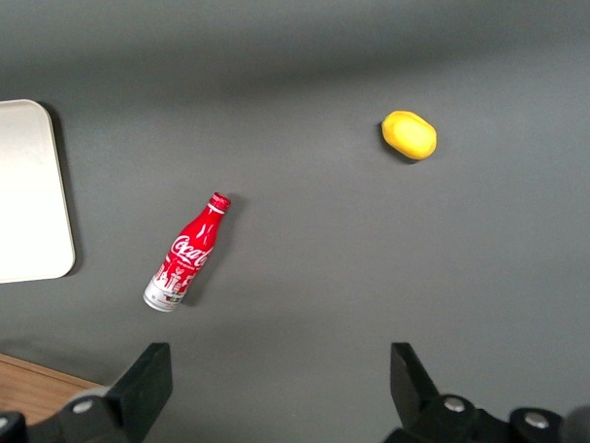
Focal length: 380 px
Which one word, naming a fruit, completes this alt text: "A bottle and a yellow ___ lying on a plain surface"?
lemon
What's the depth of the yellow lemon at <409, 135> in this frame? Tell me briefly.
Roughly 0.511 m from the viewpoint.
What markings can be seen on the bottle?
It has white Coca-Cola script lettering on a red background.
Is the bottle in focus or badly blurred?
Reasonably in focus
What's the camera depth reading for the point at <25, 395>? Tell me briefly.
Roughly 0.541 m from the viewpoint.
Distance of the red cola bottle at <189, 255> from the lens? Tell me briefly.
Close to 0.534 m.
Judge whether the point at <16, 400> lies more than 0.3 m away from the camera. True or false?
True.
